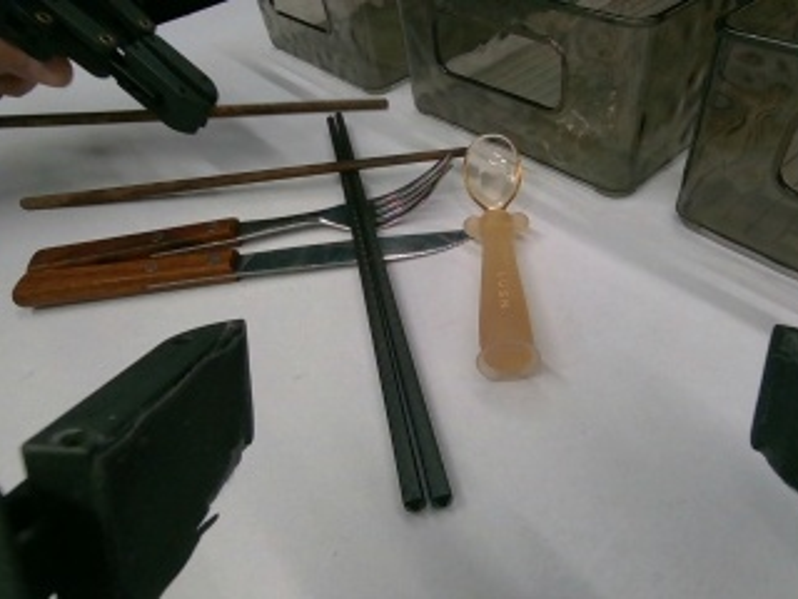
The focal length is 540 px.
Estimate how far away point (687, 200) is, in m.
0.216
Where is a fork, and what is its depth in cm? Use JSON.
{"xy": [228, 230], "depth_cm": 24.8}
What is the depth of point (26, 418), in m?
0.201
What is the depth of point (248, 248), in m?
0.250
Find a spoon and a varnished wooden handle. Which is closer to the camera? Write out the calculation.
Spoon: pixel (507, 360), depth ≈ 18.1 cm
Varnished wooden handle: pixel (48, 288), depth ≈ 23.5 cm
Depths: 18.1 < 23.5
Closer: spoon
